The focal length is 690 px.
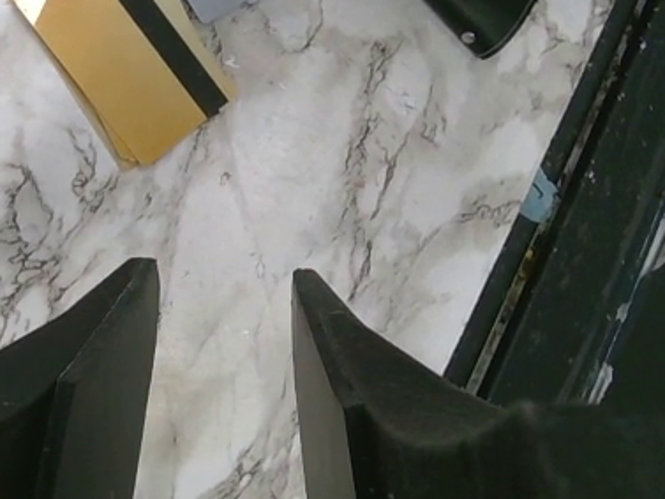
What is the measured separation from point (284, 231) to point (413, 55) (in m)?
0.112

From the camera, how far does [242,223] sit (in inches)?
12.10

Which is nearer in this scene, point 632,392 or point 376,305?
point 376,305

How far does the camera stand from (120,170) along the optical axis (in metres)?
0.280

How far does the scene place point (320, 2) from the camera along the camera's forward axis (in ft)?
1.053

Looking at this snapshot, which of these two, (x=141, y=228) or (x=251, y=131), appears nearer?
(x=141, y=228)

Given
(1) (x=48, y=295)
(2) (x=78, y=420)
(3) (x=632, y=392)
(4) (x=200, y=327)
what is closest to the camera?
(2) (x=78, y=420)

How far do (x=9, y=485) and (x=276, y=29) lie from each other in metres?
0.279

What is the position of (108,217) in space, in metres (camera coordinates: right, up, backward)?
(-0.093, 0.013, -0.279)

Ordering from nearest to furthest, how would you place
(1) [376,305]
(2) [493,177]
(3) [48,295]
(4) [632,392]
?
(3) [48,295] < (1) [376,305] < (2) [493,177] < (4) [632,392]

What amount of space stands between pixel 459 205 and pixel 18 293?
217mm

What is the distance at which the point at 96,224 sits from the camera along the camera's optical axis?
277 mm

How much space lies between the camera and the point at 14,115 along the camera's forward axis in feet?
0.850

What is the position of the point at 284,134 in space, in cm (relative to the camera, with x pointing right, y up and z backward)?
(-2.2, 5.3, -31.5)

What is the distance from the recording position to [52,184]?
10.53 inches

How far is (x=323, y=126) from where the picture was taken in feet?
1.064

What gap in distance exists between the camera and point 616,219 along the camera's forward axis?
16.43 inches

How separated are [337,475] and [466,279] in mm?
298

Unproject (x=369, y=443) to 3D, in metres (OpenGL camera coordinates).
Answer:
(0.003, -0.017, -0.063)

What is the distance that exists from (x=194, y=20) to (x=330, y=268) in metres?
0.130

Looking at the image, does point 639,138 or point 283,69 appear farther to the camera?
point 639,138

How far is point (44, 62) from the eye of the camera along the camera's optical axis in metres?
0.263

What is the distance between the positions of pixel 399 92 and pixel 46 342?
10.80 inches
